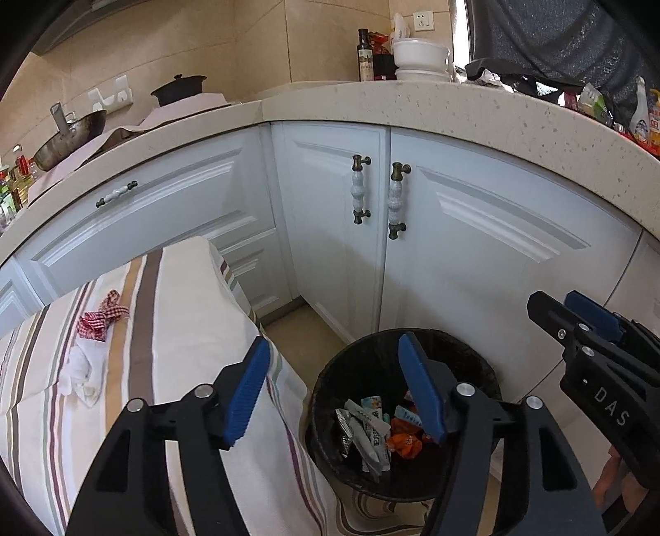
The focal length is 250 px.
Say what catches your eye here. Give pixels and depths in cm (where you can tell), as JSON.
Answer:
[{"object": "crumpled white tissue", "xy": [83, 371]}, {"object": "striped bench", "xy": [177, 330], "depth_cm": 19.5}, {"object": "red-checked scrap", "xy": [103, 316]}, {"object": "black trash bin", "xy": [330, 379], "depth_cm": 35.3}]

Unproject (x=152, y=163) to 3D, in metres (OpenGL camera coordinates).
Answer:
(-0.415, 0.260, -0.426)

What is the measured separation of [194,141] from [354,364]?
0.586 metres

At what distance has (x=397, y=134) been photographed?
30.0 cm

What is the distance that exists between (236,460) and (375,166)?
1.268ft

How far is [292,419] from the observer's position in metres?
0.266

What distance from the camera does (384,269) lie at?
462 mm

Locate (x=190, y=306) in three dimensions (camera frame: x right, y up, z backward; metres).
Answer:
(-0.140, -0.029, -0.219)

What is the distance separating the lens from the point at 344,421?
1.187ft

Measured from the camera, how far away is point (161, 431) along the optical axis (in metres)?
0.057

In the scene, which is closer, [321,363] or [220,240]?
[220,240]

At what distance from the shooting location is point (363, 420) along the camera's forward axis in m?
0.365

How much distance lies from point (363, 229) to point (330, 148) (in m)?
0.163

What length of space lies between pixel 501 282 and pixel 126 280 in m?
0.495

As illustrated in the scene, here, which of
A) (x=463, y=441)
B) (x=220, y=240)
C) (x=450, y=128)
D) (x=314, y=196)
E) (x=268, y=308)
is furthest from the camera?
(x=268, y=308)

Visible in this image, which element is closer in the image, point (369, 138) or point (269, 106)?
point (369, 138)

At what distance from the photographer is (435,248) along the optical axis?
0.341 meters

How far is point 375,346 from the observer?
39.0 centimetres
